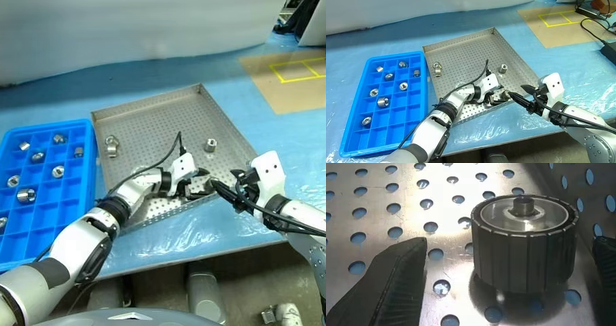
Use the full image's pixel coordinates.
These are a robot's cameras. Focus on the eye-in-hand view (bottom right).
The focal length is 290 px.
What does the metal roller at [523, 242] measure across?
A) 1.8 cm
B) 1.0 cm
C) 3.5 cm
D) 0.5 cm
C) 3.5 cm
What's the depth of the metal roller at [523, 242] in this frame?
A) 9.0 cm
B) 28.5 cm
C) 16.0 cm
A) 9.0 cm
